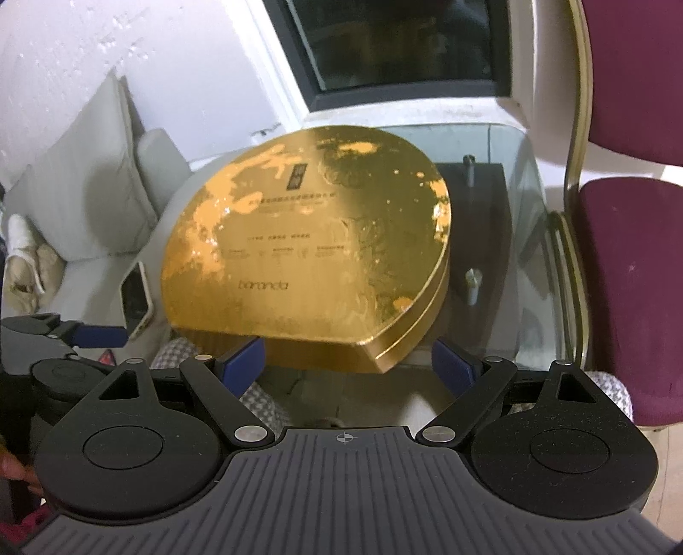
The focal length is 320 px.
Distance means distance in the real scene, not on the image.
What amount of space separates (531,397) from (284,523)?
0.075 meters

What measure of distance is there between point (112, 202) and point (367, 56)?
0.674 metres

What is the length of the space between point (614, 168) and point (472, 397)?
58.8 cm

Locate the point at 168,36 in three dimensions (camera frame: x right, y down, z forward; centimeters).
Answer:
(-37.9, -49.9, 44.7)

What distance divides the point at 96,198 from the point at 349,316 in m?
0.754

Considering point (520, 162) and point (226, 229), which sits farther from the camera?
point (520, 162)

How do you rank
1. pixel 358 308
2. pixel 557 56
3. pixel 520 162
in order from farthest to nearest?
pixel 520 162, pixel 557 56, pixel 358 308

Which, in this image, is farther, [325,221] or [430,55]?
[430,55]

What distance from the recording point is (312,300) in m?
0.286

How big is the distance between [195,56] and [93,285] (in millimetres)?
695

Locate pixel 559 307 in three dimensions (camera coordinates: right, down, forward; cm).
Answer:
(27.3, 4.3, 34.9)

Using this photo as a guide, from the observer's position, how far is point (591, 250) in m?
0.343

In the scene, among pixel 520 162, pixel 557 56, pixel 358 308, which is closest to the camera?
pixel 358 308

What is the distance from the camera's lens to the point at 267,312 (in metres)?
0.292

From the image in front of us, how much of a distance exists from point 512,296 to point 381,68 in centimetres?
53.7

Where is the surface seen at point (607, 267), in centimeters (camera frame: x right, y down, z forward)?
(33.8, -1.0, 31.8)

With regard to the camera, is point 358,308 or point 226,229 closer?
point 358,308

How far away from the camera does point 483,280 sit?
40.6 cm

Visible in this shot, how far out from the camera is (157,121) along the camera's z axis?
636mm

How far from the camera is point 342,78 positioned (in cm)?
62.5

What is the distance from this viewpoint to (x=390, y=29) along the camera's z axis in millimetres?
503

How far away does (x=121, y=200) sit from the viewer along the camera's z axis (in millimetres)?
594

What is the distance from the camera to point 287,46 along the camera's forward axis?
562mm
